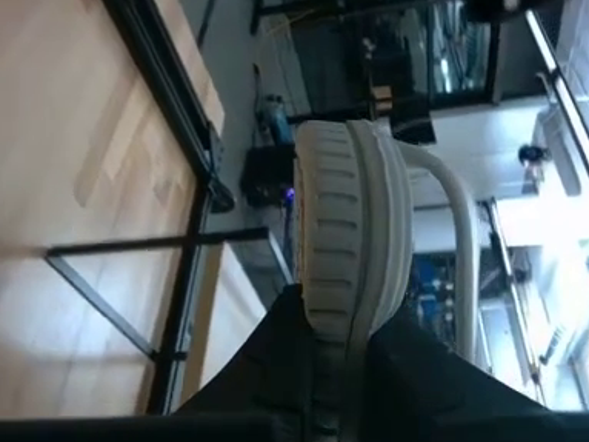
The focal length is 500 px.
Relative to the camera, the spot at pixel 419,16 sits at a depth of 4416 mm.
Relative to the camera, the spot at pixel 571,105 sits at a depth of 3438 mm.
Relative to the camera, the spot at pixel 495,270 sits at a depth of 4494 mm.
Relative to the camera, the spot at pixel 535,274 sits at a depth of 4435 mm.
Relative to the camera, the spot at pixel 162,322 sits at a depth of 563 mm.
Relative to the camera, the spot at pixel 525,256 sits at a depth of 4456 mm.
